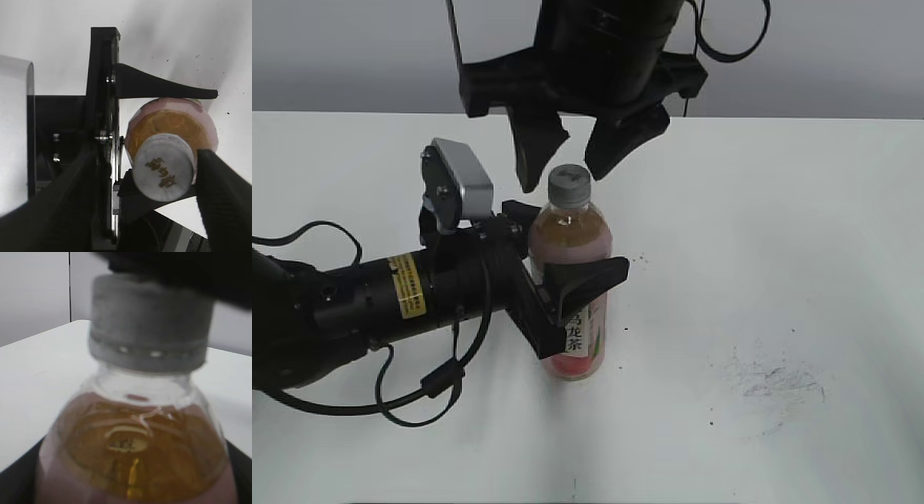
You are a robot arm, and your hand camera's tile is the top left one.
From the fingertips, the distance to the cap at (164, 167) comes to 0.010 m.
